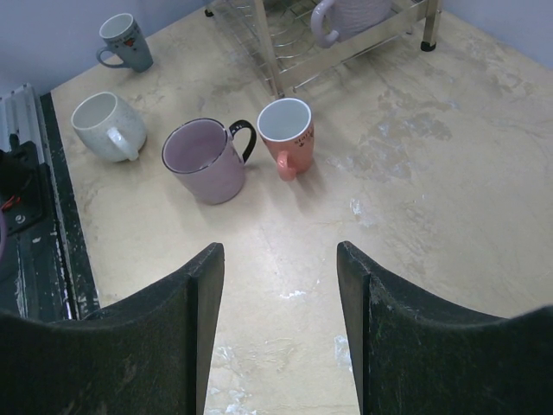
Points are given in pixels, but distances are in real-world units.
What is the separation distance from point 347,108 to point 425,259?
0.258 meters

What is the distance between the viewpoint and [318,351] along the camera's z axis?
36.4 centimetres

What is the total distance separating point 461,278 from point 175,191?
0.400m

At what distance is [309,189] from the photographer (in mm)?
464

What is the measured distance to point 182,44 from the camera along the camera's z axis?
700 mm

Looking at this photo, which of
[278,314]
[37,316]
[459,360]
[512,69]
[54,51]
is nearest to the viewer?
[459,360]

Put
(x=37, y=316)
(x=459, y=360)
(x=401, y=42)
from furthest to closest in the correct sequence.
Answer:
(x=401, y=42), (x=37, y=316), (x=459, y=360)

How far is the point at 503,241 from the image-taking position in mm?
376

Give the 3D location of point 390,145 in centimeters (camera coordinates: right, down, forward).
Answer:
(15.1, -9.2, 47.0)

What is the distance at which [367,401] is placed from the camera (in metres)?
0.097

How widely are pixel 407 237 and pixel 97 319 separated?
0.382m

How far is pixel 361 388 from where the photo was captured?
104mm

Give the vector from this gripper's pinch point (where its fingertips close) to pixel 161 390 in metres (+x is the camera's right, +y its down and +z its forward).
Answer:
(-0.026, 0.024, -0.075)

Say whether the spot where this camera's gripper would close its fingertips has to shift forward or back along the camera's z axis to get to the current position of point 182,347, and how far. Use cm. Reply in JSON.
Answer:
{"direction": "back", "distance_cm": 6.2}

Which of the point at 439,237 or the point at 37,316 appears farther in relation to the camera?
the point at 37,316

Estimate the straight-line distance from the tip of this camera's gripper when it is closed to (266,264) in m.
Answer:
0.281

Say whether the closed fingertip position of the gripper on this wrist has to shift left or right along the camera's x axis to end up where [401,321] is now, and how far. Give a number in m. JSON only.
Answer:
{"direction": "right", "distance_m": 0.025}

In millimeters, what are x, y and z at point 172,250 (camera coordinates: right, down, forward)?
(-151, 52, 466)

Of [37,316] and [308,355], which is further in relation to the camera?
[37,316]

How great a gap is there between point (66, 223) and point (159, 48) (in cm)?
41.3

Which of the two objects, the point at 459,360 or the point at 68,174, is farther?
the point at 68,174

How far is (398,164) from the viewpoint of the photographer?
45.2 cm

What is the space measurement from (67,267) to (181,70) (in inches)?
16.14

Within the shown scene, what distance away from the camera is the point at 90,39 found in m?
0.723

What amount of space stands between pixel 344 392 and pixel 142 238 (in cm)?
33.5

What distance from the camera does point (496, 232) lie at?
0.383m

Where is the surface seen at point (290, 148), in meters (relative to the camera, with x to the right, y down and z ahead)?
(0.010, -0.077, 0.411)
